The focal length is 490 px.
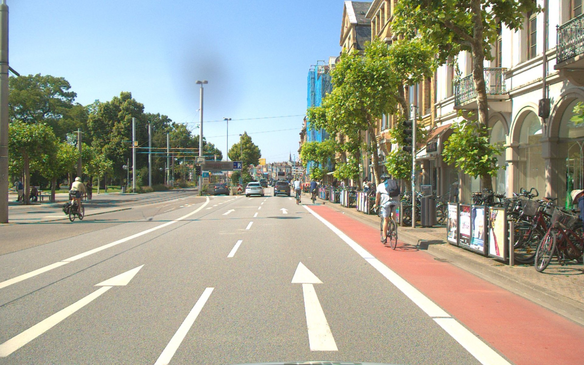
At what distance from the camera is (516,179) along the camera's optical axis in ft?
59.6

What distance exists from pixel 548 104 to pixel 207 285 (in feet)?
43.0

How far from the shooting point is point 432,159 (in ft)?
91.4

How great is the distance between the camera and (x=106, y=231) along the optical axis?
16.6m

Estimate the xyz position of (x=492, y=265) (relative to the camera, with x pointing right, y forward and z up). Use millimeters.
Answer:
(3519, 8845, -1480)

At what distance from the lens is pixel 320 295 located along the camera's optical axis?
22.0ft

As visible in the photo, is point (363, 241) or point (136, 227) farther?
point (136, 227)

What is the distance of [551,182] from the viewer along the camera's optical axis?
15.7m

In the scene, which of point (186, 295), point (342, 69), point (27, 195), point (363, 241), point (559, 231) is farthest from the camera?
point (27, 195)

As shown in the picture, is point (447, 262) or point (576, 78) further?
point (576, 78)

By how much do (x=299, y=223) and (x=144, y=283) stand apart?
37.1 feet

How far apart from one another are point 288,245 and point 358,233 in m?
3.95

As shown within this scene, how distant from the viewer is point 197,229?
16293 mm

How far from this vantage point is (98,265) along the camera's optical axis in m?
9.34

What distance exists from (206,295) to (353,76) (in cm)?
1452

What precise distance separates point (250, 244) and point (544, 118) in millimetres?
10552

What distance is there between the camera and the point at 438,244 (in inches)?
466

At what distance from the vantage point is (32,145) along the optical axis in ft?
111

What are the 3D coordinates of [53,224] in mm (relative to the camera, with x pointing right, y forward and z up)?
(-9506, 19202, -1683)

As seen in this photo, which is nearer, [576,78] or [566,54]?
[576,78]

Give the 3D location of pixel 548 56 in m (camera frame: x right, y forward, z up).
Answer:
(8.10, 15.80, 3.77)

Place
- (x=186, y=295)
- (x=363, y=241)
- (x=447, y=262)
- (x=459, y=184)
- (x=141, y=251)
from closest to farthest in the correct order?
1. (x=186, y=295)
2. (x=447, y=262)
3. (x=141, y=251)
4. (x=363, y=241)
5. (x=459, y=184)

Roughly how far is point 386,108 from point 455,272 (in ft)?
52.9
